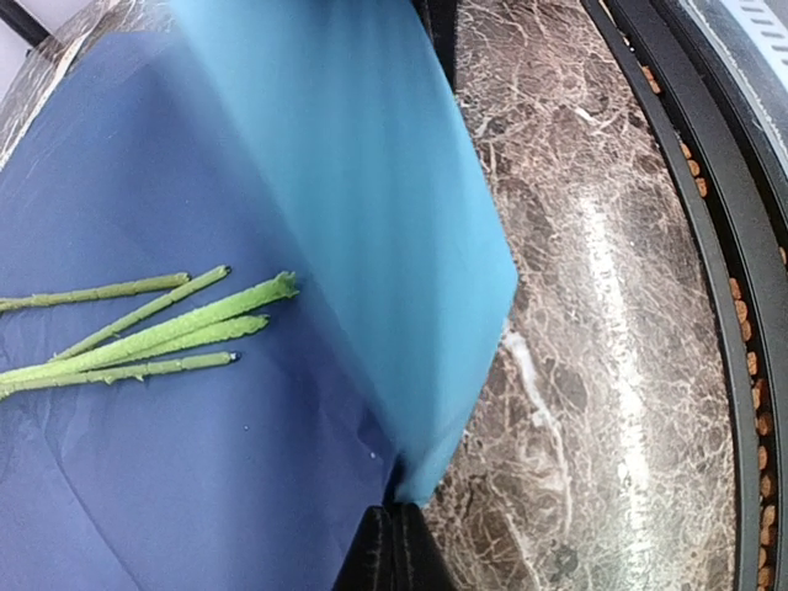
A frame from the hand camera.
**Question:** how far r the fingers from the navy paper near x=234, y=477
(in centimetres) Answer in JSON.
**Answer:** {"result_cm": 7.8}

